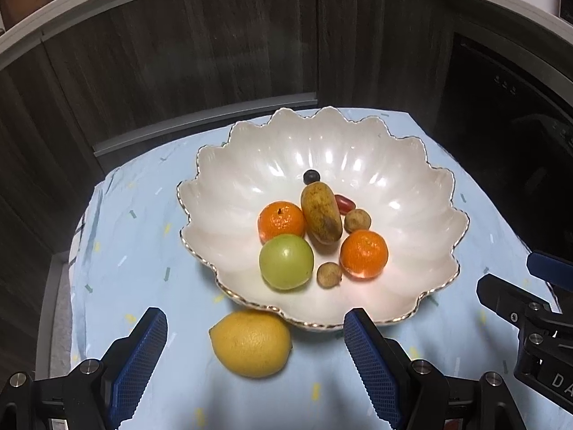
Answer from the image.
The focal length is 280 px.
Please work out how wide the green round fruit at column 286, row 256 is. Roughly 4.6cm.
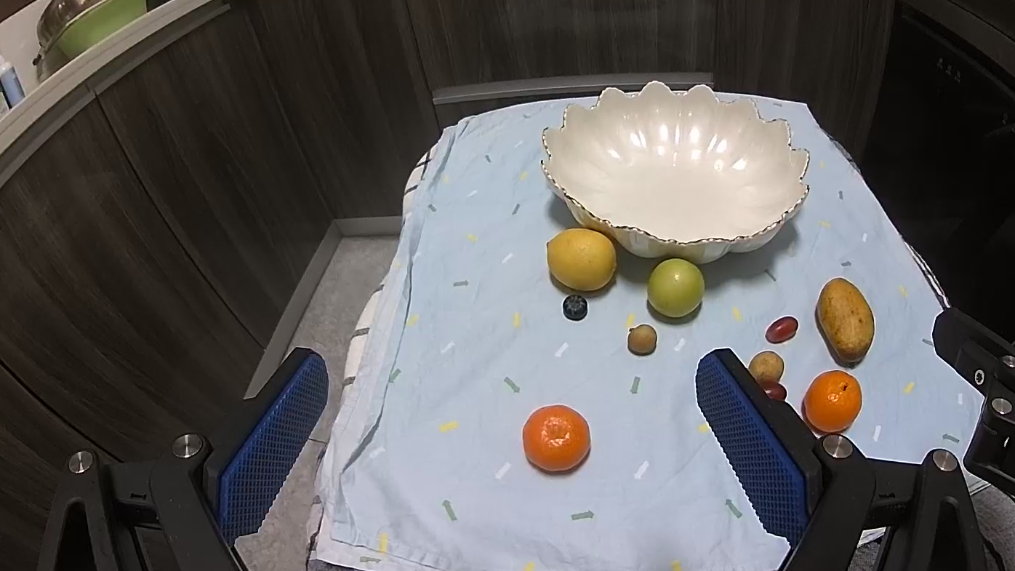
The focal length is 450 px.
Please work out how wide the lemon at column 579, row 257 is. Roughly 5.9cm.
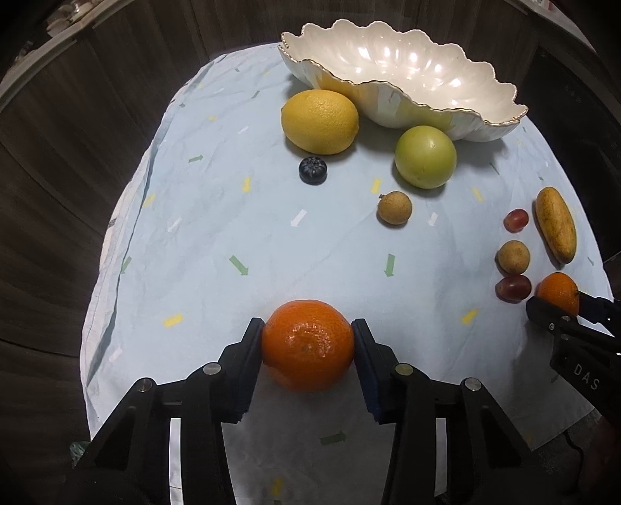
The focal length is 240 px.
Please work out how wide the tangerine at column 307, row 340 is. Roughly 4.1cm.
